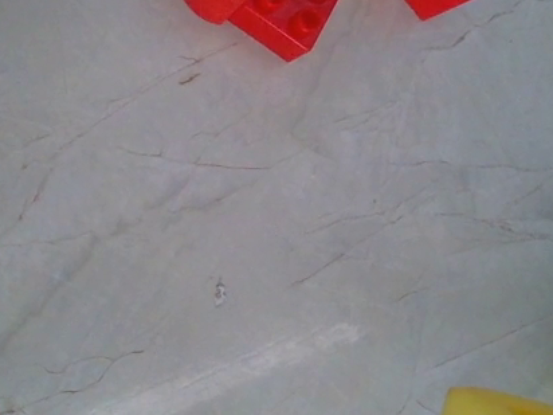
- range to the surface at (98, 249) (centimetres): 19
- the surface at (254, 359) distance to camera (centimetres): 22
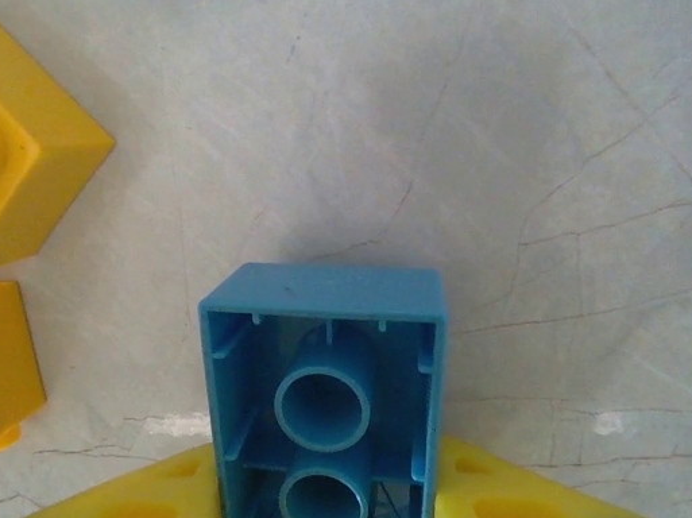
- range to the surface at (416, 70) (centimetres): 8
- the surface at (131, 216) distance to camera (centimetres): 10
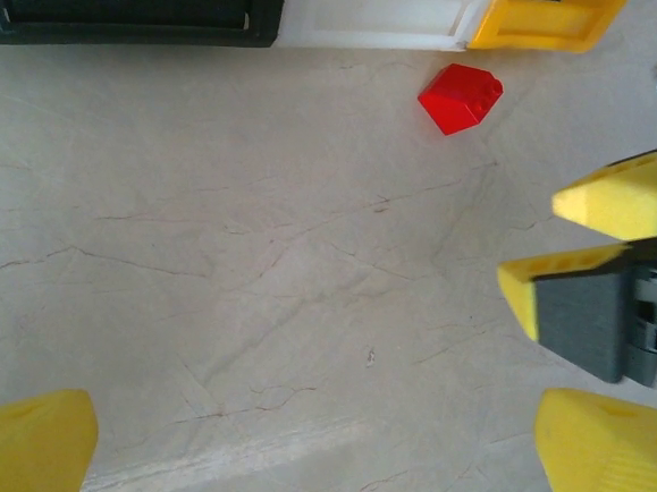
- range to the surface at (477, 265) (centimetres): 30
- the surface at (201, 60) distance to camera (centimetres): 22
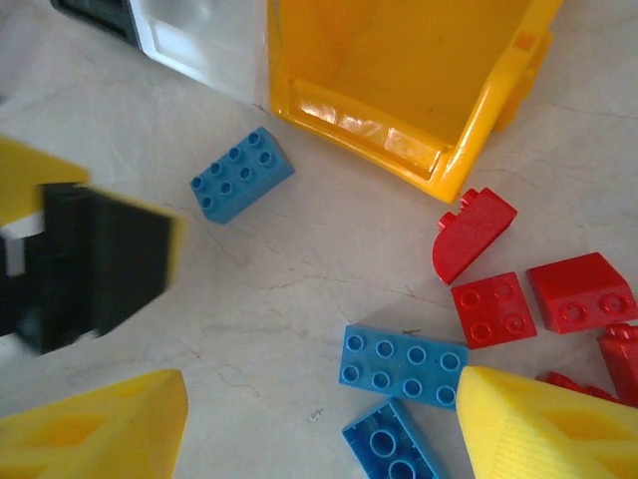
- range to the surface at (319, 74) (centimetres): 24
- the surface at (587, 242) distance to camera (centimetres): 20
